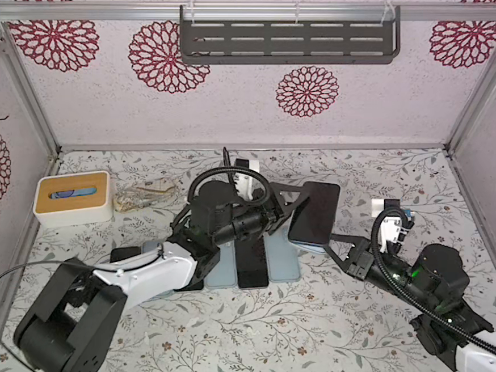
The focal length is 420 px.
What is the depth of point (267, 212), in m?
0.723
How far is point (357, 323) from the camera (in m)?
0.912
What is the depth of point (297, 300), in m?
0.943
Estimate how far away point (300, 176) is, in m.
1.174
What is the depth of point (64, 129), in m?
1.218
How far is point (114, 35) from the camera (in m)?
0.999
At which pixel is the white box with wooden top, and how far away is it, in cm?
(67, 198), 107.0 cm
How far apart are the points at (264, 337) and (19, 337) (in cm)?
52.5
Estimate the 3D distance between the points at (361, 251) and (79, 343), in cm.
44.2
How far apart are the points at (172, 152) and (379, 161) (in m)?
0.601
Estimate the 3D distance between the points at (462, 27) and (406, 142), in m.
0.367
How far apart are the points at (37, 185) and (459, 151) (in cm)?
119.5
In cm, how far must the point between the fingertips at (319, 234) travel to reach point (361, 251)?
8.0
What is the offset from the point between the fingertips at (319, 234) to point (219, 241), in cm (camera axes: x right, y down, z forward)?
-17.3, 1.2, -0.6
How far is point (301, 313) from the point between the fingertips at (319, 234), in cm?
26.6
